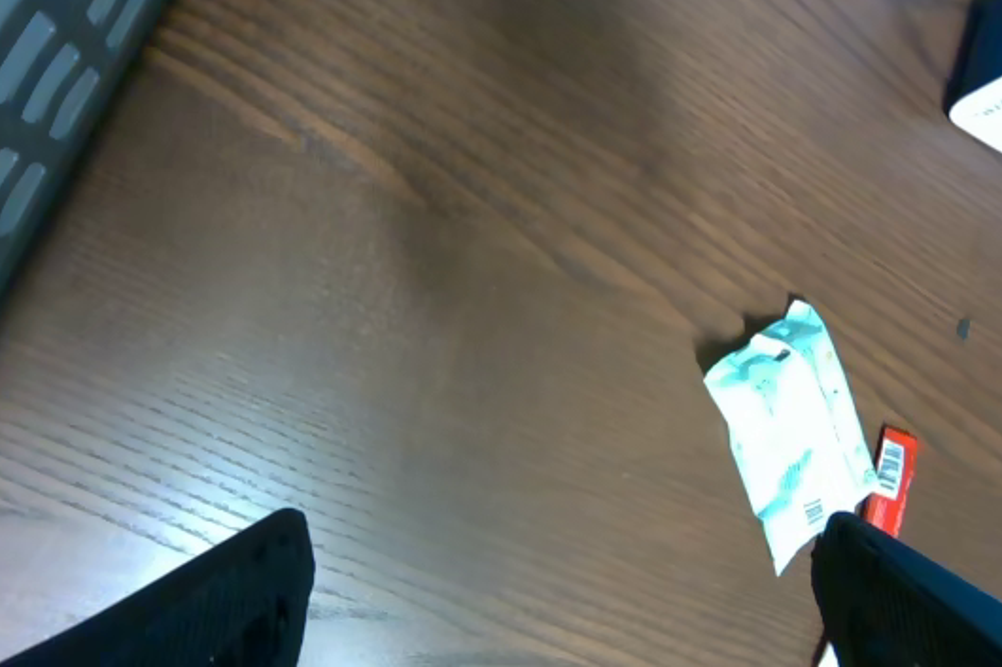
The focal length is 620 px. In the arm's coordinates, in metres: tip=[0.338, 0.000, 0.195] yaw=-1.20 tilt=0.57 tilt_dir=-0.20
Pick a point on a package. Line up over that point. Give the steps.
Package: at (777, 384)
Going straight down, the gripper lands at: (412, 405)
Gap right in the picture ≈ 0.182 m
Gap up in the picture ≈ 0.009 m
Picture right, in the arm's axes = (cos(yaw), sin(yaw)) = (cos(-1.20), sin(-1.20)) = (0.362, -0.932)
Picture up, in the arm's axes = (-sin(yaw), cos(yaw)) = (0.932, 0.362)
Move = gap right × picture right + gap up × picture up = 0.182 × (0.362, -0.932) + 0.009 × (0.932, 0.362) = (0.074, -0.166) m
Goal = tip + move = (0.338, 0.000) + (0.074, -0.166) = (0.412, -0.166) m
Length of the move = √(0.074² + (-0.166)²) = 0.182 m
Lined up to begin with (within 0.02 m)? 0.182 ≥ 0.02, so no
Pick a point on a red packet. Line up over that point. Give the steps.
Red packet: at (900, 446)
Going straight down, the gripper lands at: (412, 405)
Gap right in the picture ≈ 0.294 m
Gap up in the picture ≈ -0.033 m
Picture right, in the arm's axes = (cos(yaw), sin(yaw)) = (cos(-1.20), sin(-1.20)) = (0.362, -0.932)
Picture up, in the arm's axes = (-sin(yaw), cos(yaw)) = (0.932, 0.362)
Move = gap right × picture right + gap up × picture up = 0.294 × (0.362, -0.932) + (-0.033) × (0.932, 0.362) = (0.076, -0.286) m
Goal = tip + move = (0.338, 0.000) + (0.076, -0.286) = (0.414, -0.286) m
Length of the move = √(0.076² + (-0.286)²) = 0.296 m
Lined up to begin with (within 0.02 m)? 0.296 ≥ 0.02, so no
